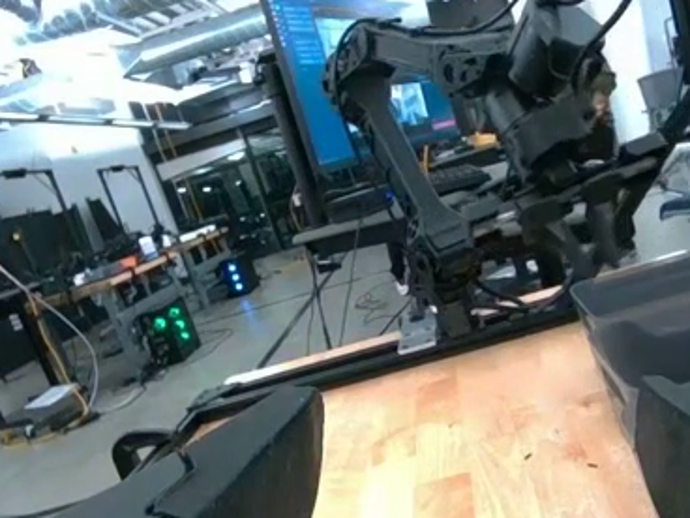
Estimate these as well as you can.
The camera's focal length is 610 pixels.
Please determine whether pixel <25, 301> is closer to the camera than pixel <409, 380>. -> No.
Which one is closer to the lens, pixel <107, 47> or pixel <340, 147>, in this image? -> Pixel <340, 147>.
Depth of pixel <179, 32> from the viewer? No need to be exact. -> ~5.4 metres.
From this vantage point, how far off is pixel <102, 259>? No need to be exact. -> ~4.9 metres.
